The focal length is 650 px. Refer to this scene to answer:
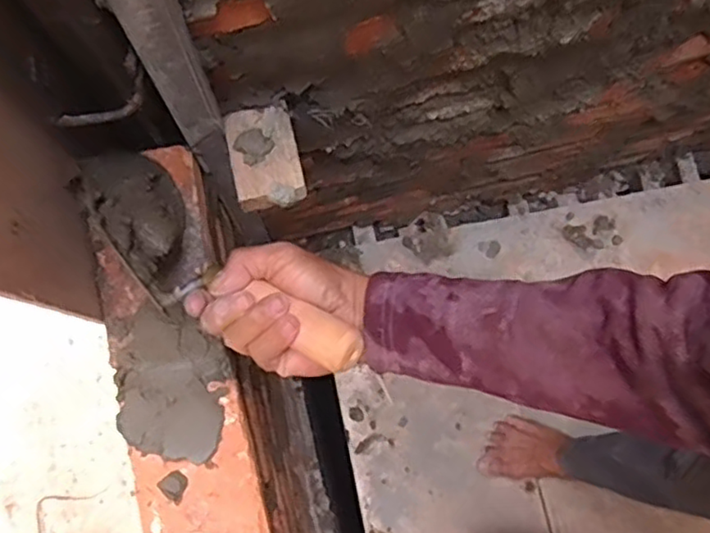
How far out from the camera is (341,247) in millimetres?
1195

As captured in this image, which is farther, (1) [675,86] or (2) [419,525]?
(2) [419,525]

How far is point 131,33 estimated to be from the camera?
39.7 centimetres

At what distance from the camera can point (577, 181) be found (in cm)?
121.6

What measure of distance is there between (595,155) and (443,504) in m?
0.631

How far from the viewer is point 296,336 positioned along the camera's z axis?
41.0 centimetres

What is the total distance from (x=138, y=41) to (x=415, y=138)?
419mm

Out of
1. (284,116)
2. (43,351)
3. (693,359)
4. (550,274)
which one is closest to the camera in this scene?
(693,359)

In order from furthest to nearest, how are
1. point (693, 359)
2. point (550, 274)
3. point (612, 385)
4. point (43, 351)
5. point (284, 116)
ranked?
point (550, 274) > point (43, 351) > point (284, 116) > point (612, 385) > point (693, 359)

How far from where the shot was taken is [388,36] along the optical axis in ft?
1.712

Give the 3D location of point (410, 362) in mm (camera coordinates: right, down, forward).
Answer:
(36, 63, 429)

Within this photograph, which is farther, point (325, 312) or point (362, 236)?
point (362, 236)

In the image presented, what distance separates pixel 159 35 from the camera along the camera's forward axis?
407 millimetres

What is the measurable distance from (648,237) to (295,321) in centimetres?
97.3

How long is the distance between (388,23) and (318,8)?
69 millimetres

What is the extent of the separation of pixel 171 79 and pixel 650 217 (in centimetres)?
99.9

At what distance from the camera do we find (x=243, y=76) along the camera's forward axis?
0.521 m

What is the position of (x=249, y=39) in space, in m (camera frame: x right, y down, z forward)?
(-0.077, -0.166, 0.478)

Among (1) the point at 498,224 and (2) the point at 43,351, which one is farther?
(1) the point at 498,224

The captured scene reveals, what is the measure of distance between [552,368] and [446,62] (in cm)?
33.0

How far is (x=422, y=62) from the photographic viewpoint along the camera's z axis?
581 millimetres

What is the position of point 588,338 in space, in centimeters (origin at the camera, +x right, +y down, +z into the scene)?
(13.3, 4.1, 37.0)

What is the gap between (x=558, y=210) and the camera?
118.3 centimetres
